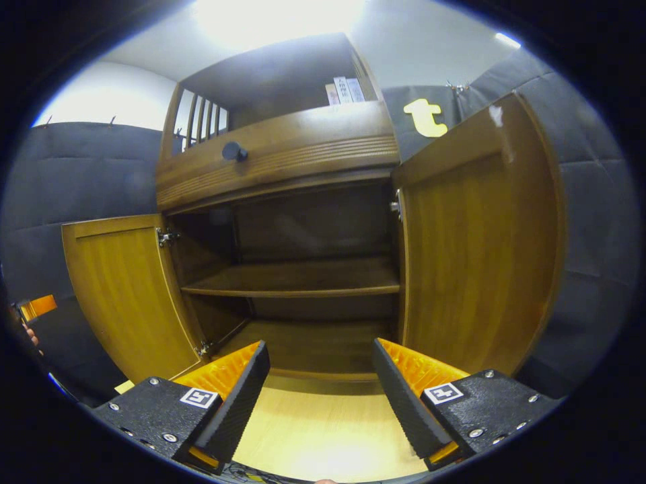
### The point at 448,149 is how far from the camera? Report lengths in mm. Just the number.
144

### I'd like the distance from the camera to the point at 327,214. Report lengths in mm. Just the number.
663

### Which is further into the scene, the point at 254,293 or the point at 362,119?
point at 254,293

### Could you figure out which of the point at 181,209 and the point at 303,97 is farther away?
point at 303,97

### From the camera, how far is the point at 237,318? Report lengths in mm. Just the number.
654

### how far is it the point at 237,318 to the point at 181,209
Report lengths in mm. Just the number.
462

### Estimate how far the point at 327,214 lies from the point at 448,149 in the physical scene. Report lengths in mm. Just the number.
527

